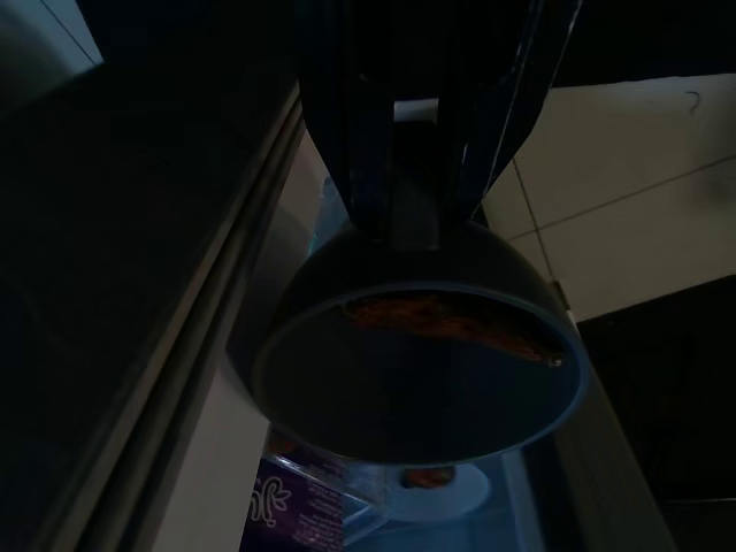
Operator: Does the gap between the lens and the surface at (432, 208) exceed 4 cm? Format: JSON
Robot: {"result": true}
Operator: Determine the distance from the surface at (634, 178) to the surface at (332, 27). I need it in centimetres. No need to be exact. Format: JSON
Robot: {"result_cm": 100}
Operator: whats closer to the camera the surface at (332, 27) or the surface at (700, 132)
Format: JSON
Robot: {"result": "surface at (332, 27)"}
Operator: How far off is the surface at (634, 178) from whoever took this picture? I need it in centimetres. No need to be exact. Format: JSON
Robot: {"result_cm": 89}
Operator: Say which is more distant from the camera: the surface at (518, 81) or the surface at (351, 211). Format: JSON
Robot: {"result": "surface at (351, 211)"}
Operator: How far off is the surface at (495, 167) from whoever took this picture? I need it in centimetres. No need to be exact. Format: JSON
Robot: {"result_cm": 8}
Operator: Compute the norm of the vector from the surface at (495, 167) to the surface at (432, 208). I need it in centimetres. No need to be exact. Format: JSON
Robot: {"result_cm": 2}
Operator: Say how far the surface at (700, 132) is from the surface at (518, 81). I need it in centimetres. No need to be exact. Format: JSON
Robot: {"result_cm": 101}
